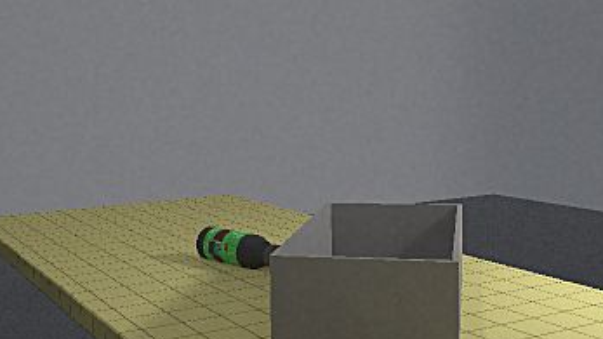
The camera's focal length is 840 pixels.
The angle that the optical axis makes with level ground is 6 degrees.
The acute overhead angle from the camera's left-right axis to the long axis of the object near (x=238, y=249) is 44 degrees.
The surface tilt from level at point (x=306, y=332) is 90 degrees.
